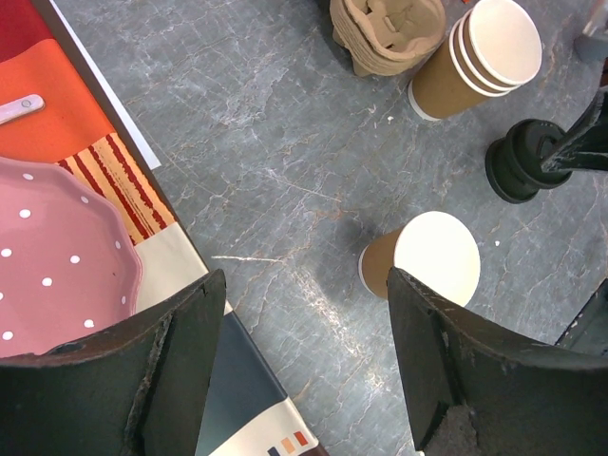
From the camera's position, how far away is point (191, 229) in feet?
1.108

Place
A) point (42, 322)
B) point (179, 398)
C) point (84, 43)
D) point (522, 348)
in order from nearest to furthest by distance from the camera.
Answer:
point (522, 348) → point (179, 398) → point (42, 322) → point (84, 43)

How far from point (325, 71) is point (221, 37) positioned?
11.4 centimetres

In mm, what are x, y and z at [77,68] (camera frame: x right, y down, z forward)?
(-202, -140, 321)

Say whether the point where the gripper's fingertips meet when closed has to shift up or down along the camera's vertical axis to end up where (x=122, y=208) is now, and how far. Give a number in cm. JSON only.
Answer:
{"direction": "up", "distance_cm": 3.6}

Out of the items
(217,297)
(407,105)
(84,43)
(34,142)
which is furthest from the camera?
(407,105)

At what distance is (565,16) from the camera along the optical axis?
0.577m

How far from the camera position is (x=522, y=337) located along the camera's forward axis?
0.083m

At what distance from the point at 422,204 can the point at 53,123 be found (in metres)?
0.369

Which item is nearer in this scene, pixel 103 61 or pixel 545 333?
pixel 103 61

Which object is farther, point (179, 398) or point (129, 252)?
point (129, 252)

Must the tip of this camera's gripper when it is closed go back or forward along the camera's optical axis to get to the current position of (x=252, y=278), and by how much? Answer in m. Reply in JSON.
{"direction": "forward", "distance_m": 0.201}

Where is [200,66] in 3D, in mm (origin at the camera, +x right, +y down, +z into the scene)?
(-106, -160, 363)

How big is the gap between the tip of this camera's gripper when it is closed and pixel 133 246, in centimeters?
20.5

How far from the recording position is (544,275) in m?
0.479

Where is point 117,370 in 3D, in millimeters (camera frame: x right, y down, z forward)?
(-35, 25, 67)

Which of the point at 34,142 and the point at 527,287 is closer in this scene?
the point at 34,142

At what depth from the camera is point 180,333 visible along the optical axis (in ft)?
0.323

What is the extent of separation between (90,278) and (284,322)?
0.556ft

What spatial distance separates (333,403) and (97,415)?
0.334 m

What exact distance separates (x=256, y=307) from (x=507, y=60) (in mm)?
328

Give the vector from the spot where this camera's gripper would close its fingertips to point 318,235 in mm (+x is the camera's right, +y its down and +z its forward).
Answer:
(11, -13, 230)

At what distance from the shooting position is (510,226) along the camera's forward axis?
1.547 feet

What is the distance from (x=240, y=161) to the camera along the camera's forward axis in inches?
14.29

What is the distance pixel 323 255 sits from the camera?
1.241 ft

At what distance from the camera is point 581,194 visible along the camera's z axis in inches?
20.77
